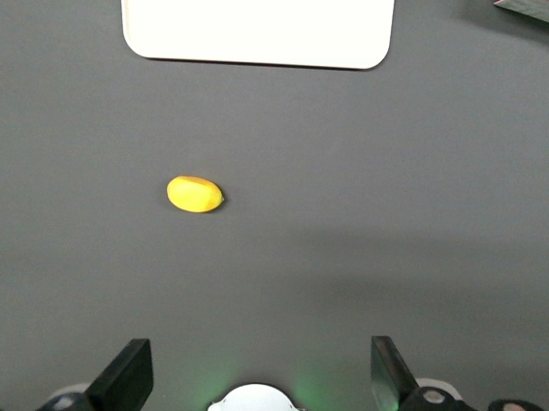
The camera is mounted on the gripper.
[request] Could you tell me how long the yellow oval lemon at (194,195) is in the real world? Round it. Use a full sentence.
[reply] The real-world length of the yellow oval lemon at (194,195) comes to approximately 9 centimeters.
[request] Would the yellow oval lemon at (194,195) make it through a 2.1 centimeters-wide passage? Return a boolean.
[reply] false
